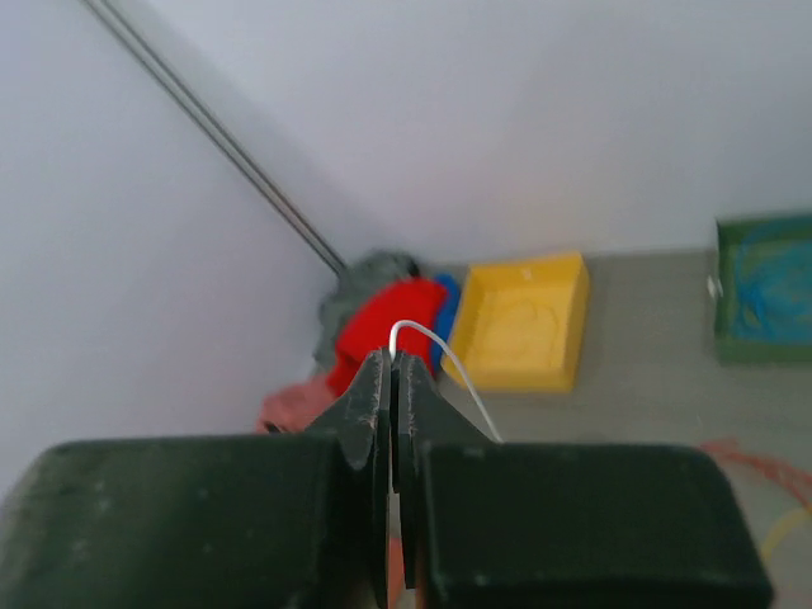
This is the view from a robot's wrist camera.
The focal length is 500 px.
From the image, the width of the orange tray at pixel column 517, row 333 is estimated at 19.3 cm.
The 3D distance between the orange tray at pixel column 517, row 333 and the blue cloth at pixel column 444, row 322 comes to 11.5 cm.
